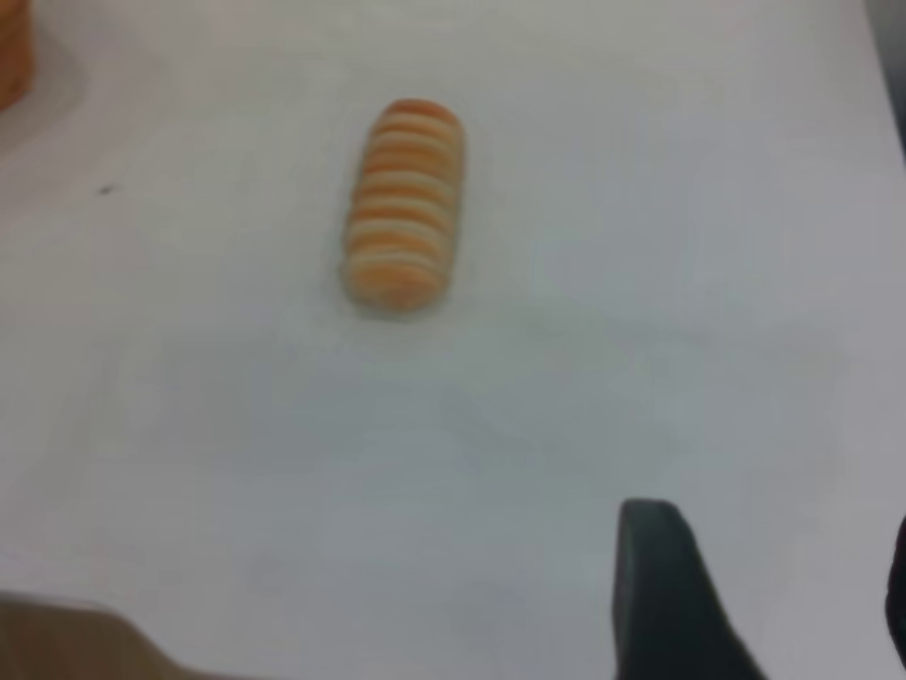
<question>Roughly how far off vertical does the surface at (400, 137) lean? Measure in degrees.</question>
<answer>approx. 80 deg</answer>
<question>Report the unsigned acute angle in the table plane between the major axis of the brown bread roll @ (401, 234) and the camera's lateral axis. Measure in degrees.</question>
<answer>approx. 82 deg</answer>
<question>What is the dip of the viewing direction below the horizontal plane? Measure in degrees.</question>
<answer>approx. 59 deg</answer>
